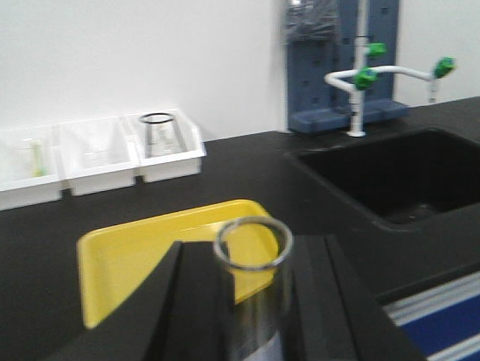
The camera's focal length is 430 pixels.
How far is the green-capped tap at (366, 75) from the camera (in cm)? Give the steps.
Physical size ~ 5.1 cm
Opposite edges: (356, 86), (372, 70)
Apparent size = sqrt((372 - 356)**2 + (86 - 70)**2) = 23 px
Depth = focal length * physical size / apparent size = 430 * 5.1 / 23 = 95.3 cm
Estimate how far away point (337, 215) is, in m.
0.856
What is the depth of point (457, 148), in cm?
124.5
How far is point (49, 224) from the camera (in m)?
0.849
